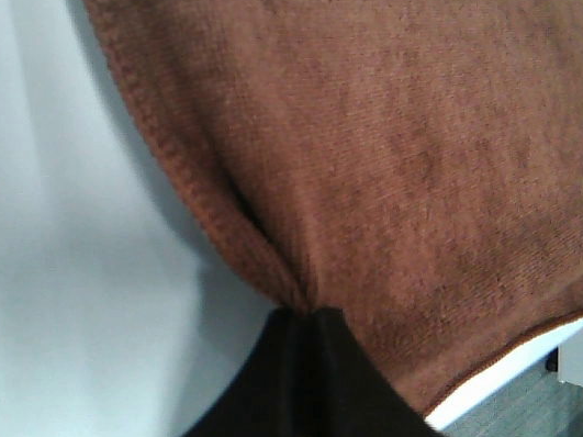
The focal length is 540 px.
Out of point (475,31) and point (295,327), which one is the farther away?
point (475,31)

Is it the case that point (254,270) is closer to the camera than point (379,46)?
yes

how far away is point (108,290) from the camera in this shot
roughly 13.2 centimetres

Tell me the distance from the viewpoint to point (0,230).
roughly 11.6 centimetres

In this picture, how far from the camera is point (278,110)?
roughly 14.1 centimetres

